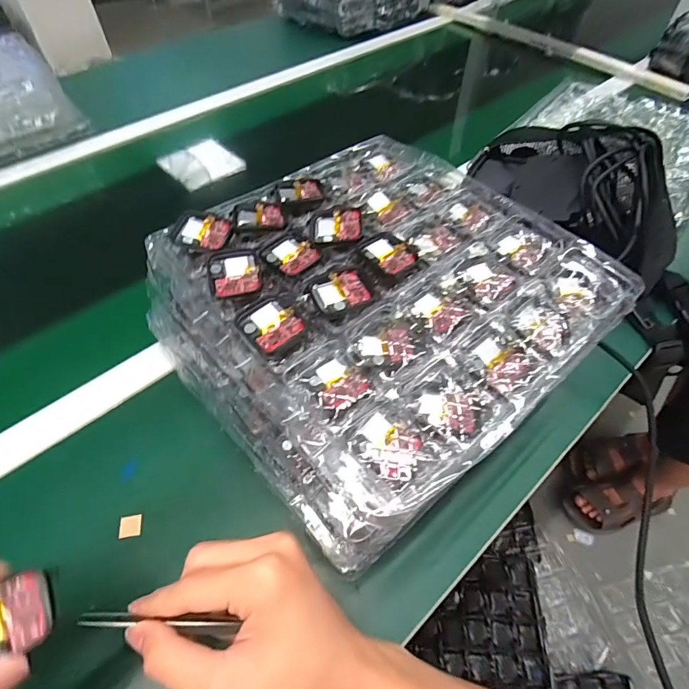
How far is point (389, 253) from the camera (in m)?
0.321
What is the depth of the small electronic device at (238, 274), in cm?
30.7
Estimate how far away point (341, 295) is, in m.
0.296
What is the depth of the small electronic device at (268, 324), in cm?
28.0
